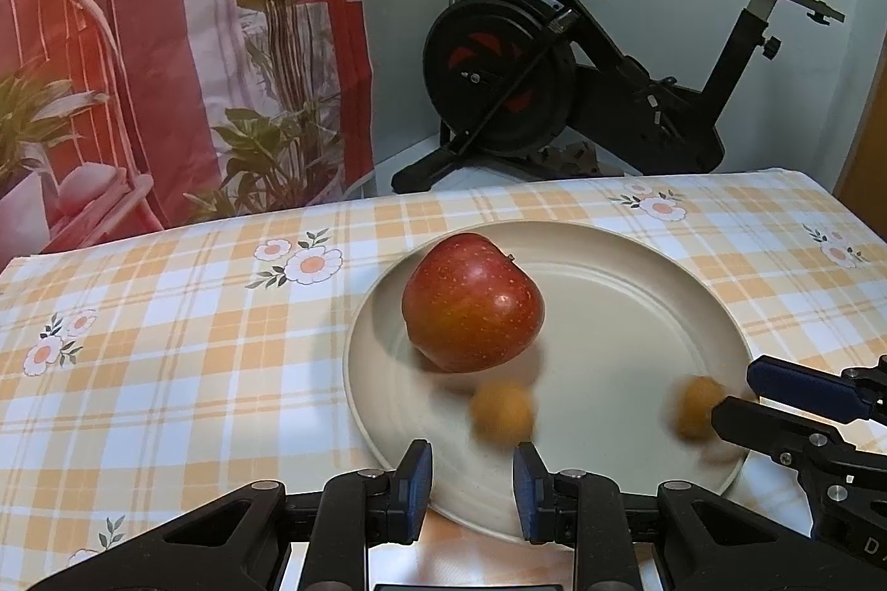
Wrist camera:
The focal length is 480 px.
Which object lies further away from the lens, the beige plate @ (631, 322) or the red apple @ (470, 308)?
the beige plate
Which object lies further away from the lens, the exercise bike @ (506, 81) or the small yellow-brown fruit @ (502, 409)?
the exercise bike
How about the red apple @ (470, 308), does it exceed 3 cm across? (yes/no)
yes
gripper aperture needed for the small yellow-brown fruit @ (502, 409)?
Approximately 2.8 cm.
